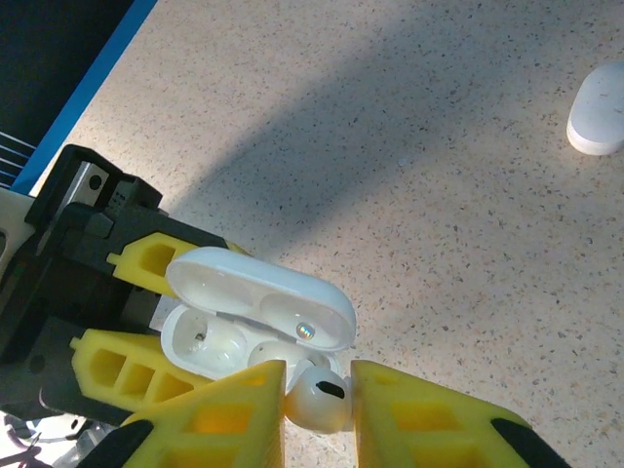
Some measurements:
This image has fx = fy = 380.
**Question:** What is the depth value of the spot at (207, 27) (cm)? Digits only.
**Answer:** 47.6

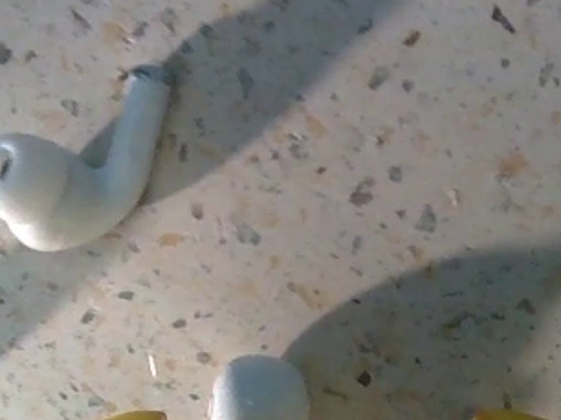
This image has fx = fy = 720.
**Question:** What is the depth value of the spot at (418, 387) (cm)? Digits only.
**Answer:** 10.5

